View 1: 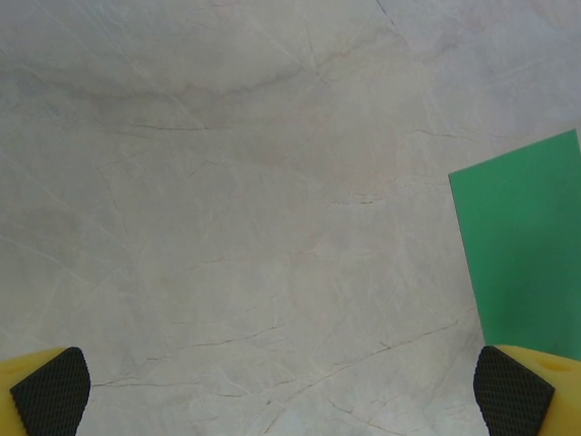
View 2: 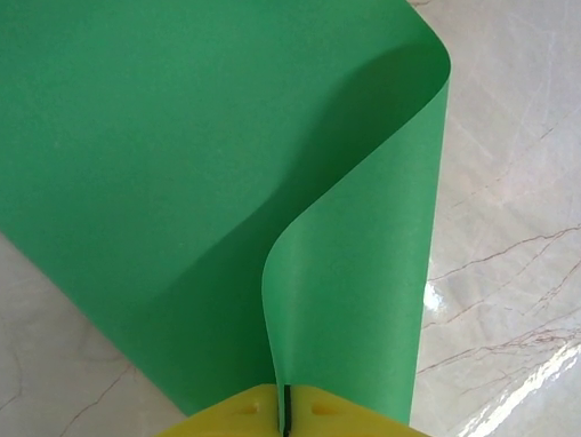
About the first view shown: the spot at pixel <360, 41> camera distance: 9in
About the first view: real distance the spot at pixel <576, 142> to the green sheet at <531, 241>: 5in
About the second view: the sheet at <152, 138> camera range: 4in
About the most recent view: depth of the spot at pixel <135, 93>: 3in
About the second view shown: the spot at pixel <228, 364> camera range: 4in
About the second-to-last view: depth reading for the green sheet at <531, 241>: 11in
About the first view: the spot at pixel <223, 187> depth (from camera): 7in
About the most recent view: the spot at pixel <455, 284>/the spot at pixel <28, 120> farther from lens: the spot at pixel <455, 284>
